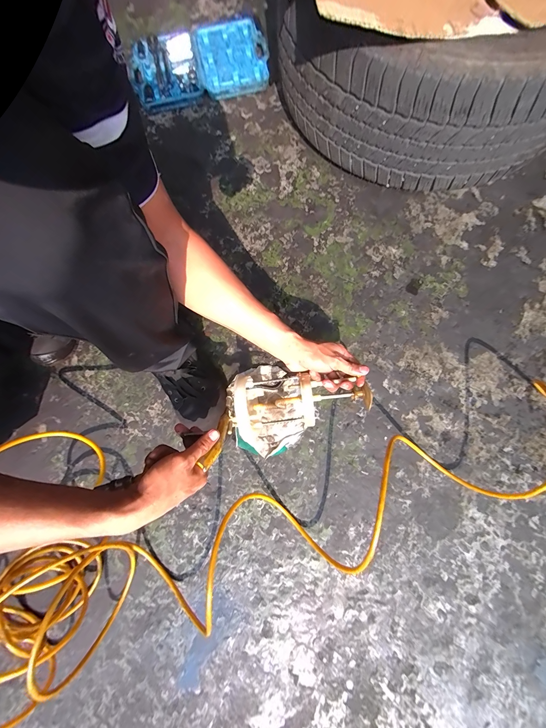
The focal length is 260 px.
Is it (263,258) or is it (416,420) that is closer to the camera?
(416,420)

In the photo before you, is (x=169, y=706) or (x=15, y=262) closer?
(x=15, y=262)

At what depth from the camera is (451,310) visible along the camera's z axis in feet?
2.032

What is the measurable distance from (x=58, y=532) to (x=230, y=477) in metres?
0.315

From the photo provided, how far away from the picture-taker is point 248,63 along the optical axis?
2.413ft

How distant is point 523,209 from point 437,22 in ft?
1.565

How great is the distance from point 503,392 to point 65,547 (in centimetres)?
96.6

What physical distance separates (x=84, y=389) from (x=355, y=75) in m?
0.838

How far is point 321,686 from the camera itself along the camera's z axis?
0.473 m

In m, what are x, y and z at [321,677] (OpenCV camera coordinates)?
(0.088, 0.569, 0.476)

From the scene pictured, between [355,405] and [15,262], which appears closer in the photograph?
[15,262]

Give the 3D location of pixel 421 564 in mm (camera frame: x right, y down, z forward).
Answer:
(289, 392, 511)

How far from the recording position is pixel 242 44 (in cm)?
74.7

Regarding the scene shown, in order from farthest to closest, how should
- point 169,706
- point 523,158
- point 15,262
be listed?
point 523,158 > point 169,706 > point 15,262

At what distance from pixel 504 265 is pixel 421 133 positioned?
0.366 m

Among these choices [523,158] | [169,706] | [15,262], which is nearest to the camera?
[15,262]

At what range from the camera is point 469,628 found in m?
0.487

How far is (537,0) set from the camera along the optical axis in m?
0.441

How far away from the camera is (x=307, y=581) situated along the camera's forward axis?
50.7 centimetres

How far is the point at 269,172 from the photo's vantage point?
0.696 m

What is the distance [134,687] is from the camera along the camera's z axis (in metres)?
0.479

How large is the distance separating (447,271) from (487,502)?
1.698 feet

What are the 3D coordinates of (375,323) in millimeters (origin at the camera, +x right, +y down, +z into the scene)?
(241, -96, 615)
